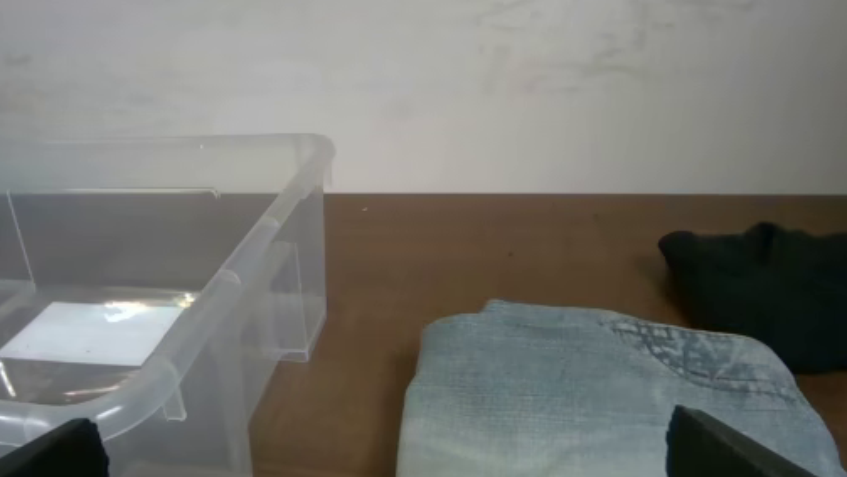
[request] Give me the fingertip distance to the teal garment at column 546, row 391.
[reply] 202 millimetres
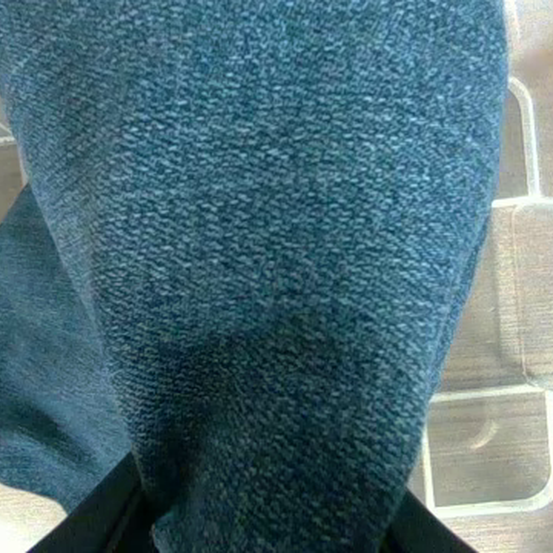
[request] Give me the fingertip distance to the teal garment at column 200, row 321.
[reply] 37 millimetres
